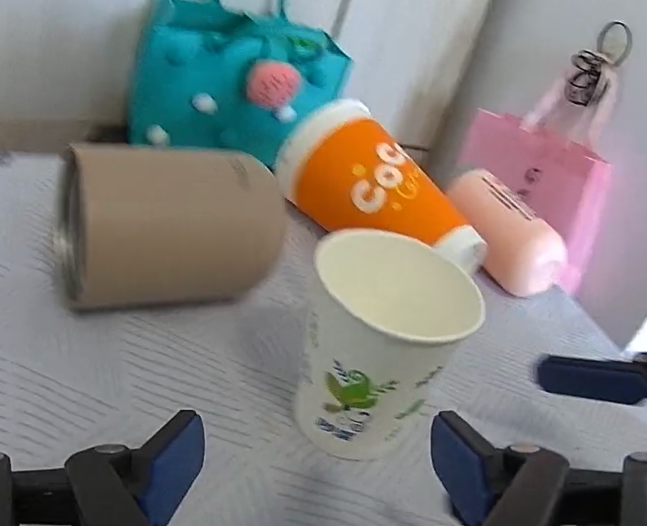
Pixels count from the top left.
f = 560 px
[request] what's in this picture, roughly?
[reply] A wrist-camera view of a white cup standing between dark gripper fingers on a pale textured surface, with a brown cylinder, an orange cup, a pink bottle-like item and teal and pink bags behind it.
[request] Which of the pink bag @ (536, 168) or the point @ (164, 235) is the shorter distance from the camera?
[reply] point @ (164, 235)
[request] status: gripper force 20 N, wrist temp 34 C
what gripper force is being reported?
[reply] 20 N
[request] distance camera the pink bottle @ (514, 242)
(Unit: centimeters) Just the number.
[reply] 39.3
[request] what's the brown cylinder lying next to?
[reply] It's lying next to the tipped orange and white cup, on its left.
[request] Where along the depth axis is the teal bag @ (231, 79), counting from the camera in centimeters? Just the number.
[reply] 71.8
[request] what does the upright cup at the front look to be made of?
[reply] It looks like paper.
